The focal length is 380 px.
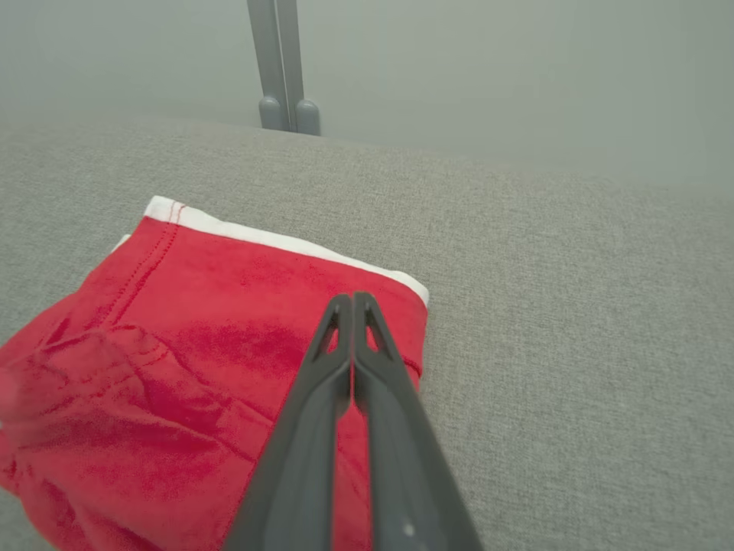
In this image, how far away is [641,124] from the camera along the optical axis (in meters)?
0.578

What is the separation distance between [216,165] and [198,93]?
1.549 feet

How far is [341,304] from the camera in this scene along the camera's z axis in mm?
97

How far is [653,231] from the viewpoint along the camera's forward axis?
0.280 metres

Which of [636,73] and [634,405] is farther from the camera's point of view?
[636,73]

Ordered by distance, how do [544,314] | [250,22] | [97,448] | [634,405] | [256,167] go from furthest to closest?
[250,22]
[256,167]
[544,314]
[634,405]
[97,448]

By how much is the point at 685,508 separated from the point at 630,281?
12.7 centimetres

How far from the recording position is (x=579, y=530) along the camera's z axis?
0.516 ft

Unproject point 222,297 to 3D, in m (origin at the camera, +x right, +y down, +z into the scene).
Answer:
(-0.062, 0.009, 0.159)

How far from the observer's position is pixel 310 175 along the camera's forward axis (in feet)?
0.966

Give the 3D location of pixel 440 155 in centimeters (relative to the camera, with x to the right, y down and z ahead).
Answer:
(6.3, -10.2, 32.9)

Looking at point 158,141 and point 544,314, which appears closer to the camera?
point 544,314

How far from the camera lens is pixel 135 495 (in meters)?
0.110

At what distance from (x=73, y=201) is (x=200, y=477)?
0.801 feet

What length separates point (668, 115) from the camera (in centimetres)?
56.3

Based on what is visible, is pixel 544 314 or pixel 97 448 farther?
pixel 544 314

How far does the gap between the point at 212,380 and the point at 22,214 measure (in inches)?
9.06

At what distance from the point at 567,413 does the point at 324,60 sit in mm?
586

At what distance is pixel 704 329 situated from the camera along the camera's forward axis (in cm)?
22.7

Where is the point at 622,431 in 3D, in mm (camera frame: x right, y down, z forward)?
(119, 73, 184)

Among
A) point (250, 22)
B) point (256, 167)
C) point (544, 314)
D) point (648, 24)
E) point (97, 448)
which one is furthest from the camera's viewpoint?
point (250, 22)

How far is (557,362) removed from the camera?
0.203 metres
